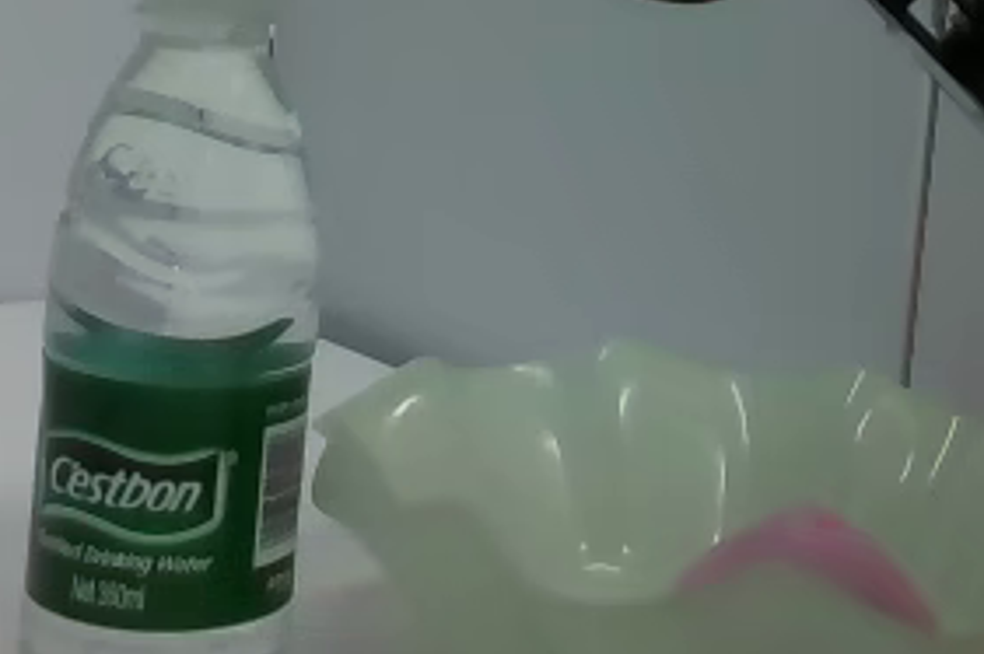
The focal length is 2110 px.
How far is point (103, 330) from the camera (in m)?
0.45
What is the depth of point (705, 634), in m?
0.44
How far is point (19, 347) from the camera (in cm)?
82.5
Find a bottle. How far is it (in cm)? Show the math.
Location: (180, 320)
Opposite edges: (45, 332), (314, 354)
Span in the image = √((314 − 45)² + (354 − 332)²) = 270 px
Real span ≈ 5.8 cm
Distance from the camera = focal length × real span / span in the image = 2110 × 5.8 / 270 = 45.3 cm
